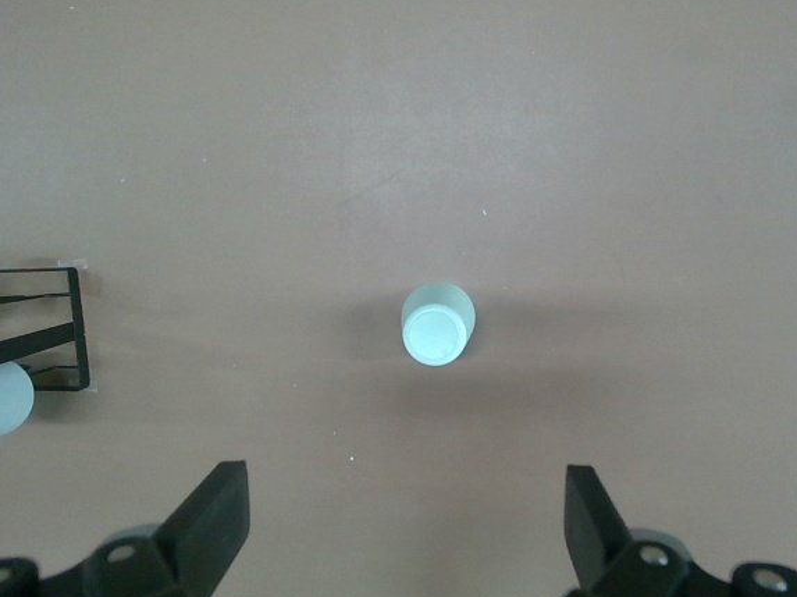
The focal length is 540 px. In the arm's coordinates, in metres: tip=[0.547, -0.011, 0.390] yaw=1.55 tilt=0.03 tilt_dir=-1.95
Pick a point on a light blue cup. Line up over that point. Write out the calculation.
Light blue cup: pixel (437, 311)
Going straight down, the gripper lands at: (444, 314)
Offset right in the image ≈ -0.006 m
Offset up in the image ≈ 0.003 m
Image right, in the arm's axes = (cos(yaw), sin(yaw)) = (cos(1.55), sin(1.55)) = (0.021, 1.000)
Image up, in the arm's axes = (-sin(yaw), cos(yaw)) = (-1.000, 0.021)
Move = offset right × image right + offset up × image up = -0.006 × (0.021, 1.000) + 0.003 × (-1.000, 0.021) = (-0.003, -0.006) m
New position = tip + move = (0.547, -0.011) + (-0.003, -0.006) = (0.544, -0.017) m
Distance to move = √((-0.003)² + (-0.006)²) = 0.007 m
Lined up already (within 0.02 m)? 0.007 < 0.02, so yes
